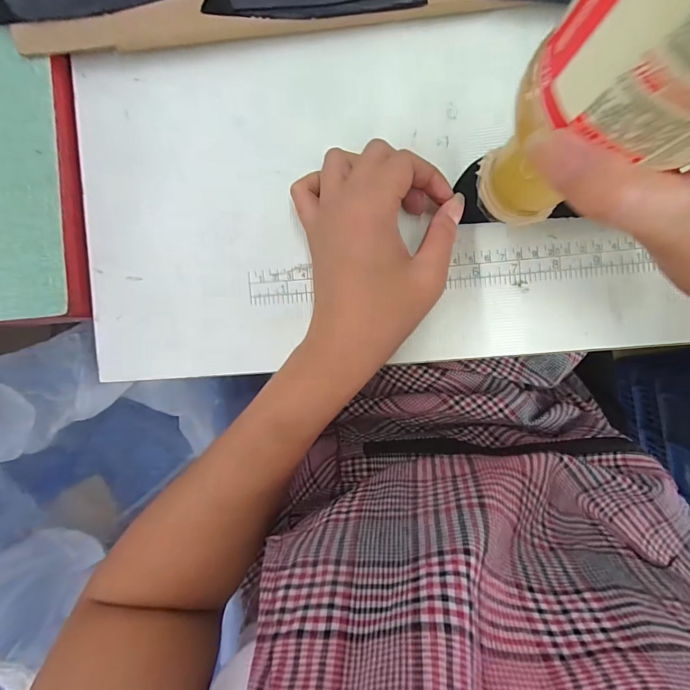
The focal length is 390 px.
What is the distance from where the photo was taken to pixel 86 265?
0.28 metres

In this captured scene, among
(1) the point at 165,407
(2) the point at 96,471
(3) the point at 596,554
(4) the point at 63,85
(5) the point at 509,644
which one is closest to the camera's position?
(5) the point at 509,644

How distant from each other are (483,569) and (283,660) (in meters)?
0.10

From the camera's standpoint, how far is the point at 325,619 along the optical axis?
0.589 feet

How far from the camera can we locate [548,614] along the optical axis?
190 mm

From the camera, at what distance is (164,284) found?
0.909ft

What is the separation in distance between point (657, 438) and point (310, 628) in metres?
0.90

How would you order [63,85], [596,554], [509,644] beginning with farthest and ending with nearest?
[63,85] > [596,554] > [509,644]

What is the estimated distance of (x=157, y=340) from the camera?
0.908 feet

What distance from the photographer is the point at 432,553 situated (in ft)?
0.63

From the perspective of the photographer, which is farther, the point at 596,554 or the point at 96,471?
the point at 96,471

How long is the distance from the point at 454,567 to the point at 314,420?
3.85 inches

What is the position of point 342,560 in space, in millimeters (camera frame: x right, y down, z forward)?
(0, 108, 205)

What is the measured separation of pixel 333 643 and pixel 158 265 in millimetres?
243

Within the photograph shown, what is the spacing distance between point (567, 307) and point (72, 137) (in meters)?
0.35

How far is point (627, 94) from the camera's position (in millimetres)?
90

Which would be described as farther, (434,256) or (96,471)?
(96,471)

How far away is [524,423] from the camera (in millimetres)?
300

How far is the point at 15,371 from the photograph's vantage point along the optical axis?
17.22 inches

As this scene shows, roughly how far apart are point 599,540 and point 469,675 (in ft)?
0.45

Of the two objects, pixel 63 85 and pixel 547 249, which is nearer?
pixel 547 249

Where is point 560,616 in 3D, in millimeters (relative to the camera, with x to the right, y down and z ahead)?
(106, 131, 189)

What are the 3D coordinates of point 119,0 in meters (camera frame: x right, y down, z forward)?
(-0.141, -0.218, 0.245)
